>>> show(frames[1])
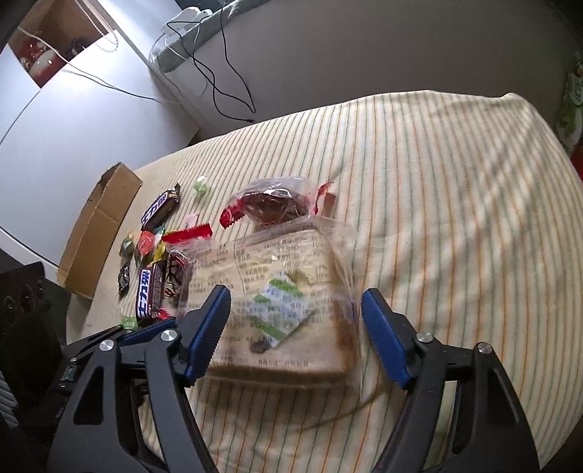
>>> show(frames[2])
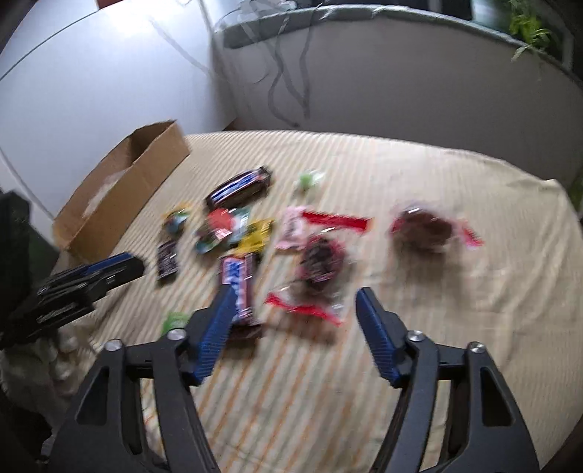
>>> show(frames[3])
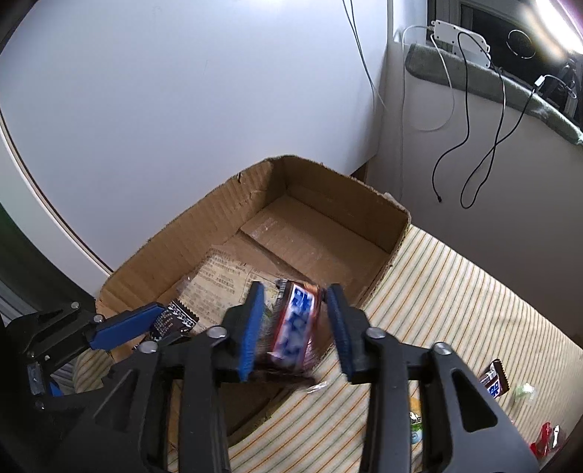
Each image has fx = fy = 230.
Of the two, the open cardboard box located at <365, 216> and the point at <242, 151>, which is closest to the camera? open cardboard box located at <365, 216>
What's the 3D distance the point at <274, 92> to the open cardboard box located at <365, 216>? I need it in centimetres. 19.1
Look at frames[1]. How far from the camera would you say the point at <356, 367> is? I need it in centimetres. 9.4
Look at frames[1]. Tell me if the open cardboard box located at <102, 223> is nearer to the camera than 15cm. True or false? false
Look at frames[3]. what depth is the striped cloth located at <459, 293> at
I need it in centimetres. 18.3
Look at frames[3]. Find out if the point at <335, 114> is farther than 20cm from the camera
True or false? true
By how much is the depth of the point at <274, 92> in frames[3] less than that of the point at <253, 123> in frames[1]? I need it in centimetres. 37.8
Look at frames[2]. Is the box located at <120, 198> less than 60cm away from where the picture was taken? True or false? true
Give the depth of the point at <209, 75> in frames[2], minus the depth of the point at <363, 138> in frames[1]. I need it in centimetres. 33.6
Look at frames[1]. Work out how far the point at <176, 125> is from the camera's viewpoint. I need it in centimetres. 61.7
